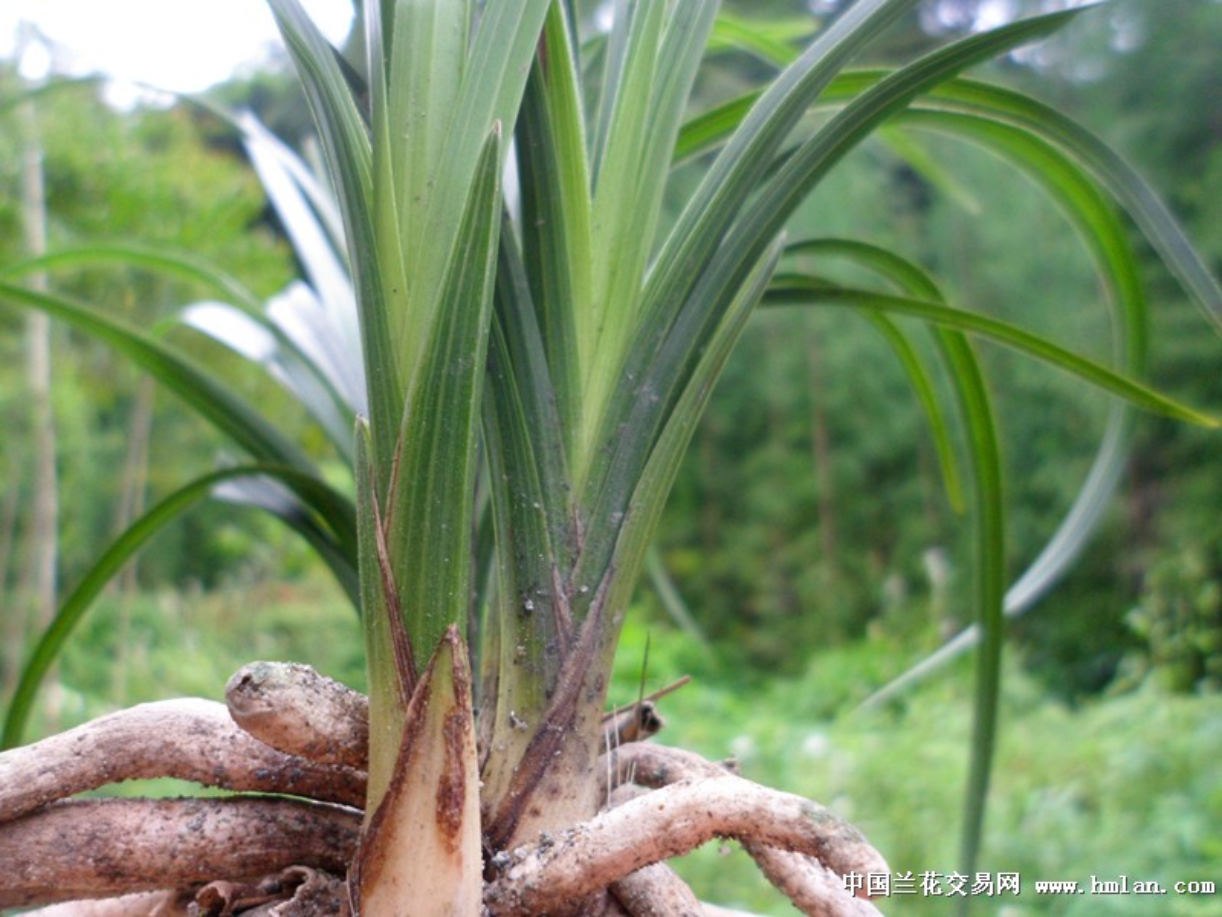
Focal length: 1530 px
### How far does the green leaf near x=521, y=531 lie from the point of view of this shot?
171 mm

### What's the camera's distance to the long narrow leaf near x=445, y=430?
156 mm

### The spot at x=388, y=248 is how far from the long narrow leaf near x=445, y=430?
22 mm

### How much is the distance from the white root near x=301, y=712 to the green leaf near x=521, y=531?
31 mm

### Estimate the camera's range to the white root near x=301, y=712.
159 mm

